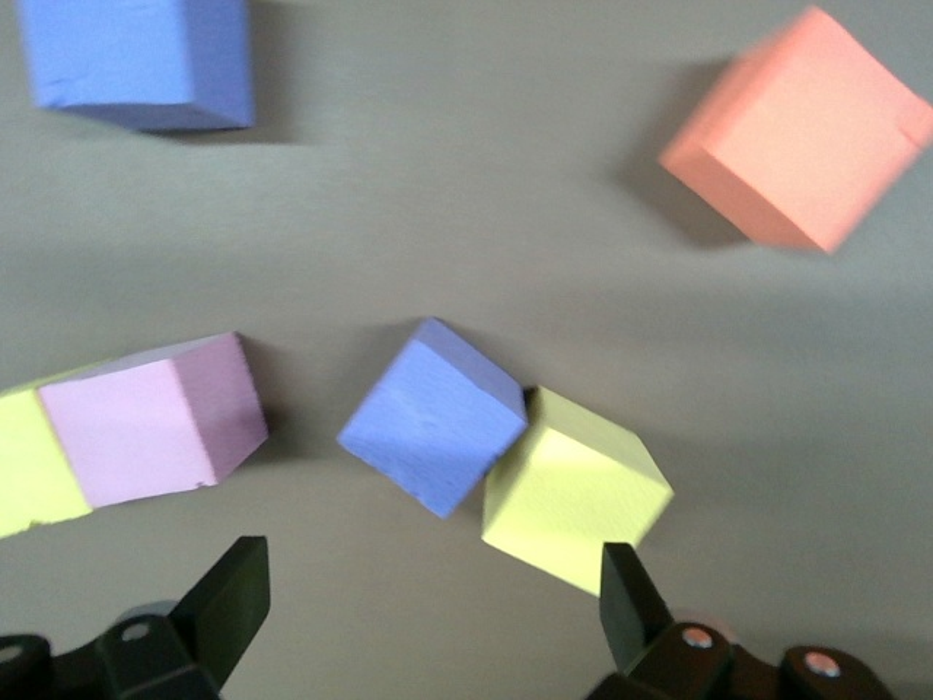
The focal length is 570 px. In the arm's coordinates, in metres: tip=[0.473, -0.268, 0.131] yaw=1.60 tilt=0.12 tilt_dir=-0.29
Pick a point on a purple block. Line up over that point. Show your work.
Purple block: pixel (433, 416)
Going straight down, the gripper lands at: (454, 463)
Offset right in the image: about -0.007 m
Offset up in the image: about 0.021 m
Image right, in the arm's axes = (cos(yaw), sin(yaw)) = (cos(1.60), sin(1.60)) = (-0.029, 1.000)
Image up, in the arm's axes = (-sin(yaw), cos(yaw)) = (-1.000, -0.029)
Move = offset right * image right + offset up * image up = -0.007 * (-0.029, 1.000) + 0.021 * (-1.000, -0.029) = (-0.021, -0.008) m
New position = tip + move = (0.473, -0.268) + (-0.021, -0.008) = (0.452, -0.276) m
Length of the move = sqrt((-0.021)^2 + (-0.008)^2) = 0.022 m
Lined up before the move (within 0.02 m)? 0.022 >= 0.02, so no
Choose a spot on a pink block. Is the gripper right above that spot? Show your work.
Pink block: pixel (153, 420)
Going straight down, the gripper lands at: (454, 463)
Offset right in the image: about -0.129 m
Offset up in the image: about 0.021 m
Image right, in the arm's axes = (cos(yaw), sin(yaw)) = (cos(1.60), sin(1.60)) = (-0.029, 1.000)
Image up, in the arm's axes = (-sin(yaw), cos(yaw)) = (-1.000, -0.029)
Move = offset right * image right + offset up * image up = -0.129 * (-0.029, 1.000) + 0.021 * (-1.000, -0.029) = (-0.017, -0.130) m
New position = tip + move = (0.473, -0.268) + (-0.017, -0.130) = (0.456, -0.398) m
Length of the move = sqrt((-0.017)^2 + (-0.130)^2) = 0.131 m
Lined up (within 0.02 m)? 0.131 >= 0.02, so no
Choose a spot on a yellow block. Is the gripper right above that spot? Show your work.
Yellow block: pixel (576, 489)
Going straight down, the gripper lands at: (454, 463)
Offset right in the image: about 0.052 m
Offset up in the image: about -0.011 m
Image right, in the arm's axes = (cos(yaw), sin(yaw)) = (cos(1.60), sin(1.60)) = (-0.029, 1.000)
Image up, in the arm's axes = (-sin(yaw), cos(yaw)) = (-1.000, -0.029)
Move = offset right * image right + offset up * image up = 0.052 * (-0.029, 1.000) + (-0.011) * (-1.000, -0.029) = (0.009, 0.052) m
New position = tip + move = (0.473, -0.268) + (0.009, 0.052) = (0.482, -0.216) m
Length of the move = sqrt(0.009^2 + 0.052^2) = 0.053 m
Lined up (within 0.02 m)? 0.053 >= 0.02, so no
